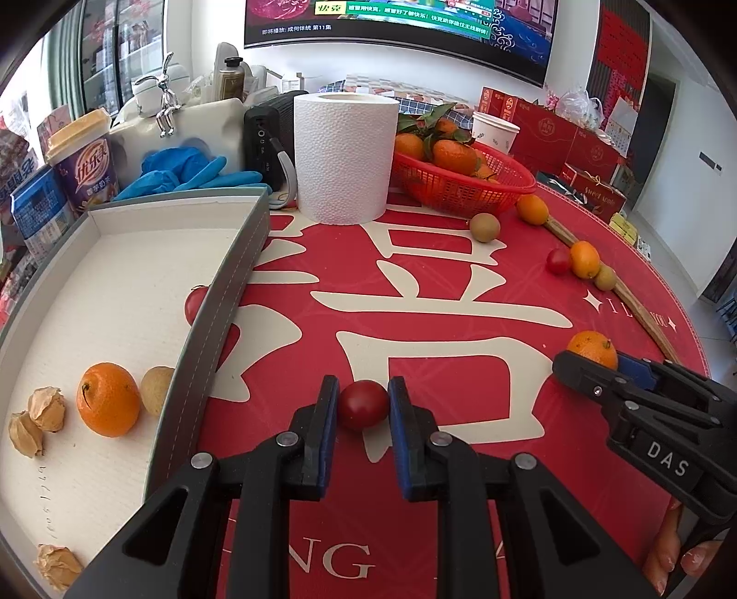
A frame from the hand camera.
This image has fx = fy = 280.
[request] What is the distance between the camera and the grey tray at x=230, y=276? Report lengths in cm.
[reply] 13.2 cm.
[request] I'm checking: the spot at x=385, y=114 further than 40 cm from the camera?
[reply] No.
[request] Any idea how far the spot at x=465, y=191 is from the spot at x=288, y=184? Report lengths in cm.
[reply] 14.1 cm.
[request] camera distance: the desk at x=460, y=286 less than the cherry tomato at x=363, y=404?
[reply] No.
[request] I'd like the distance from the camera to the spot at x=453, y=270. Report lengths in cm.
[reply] 19.1 cm.
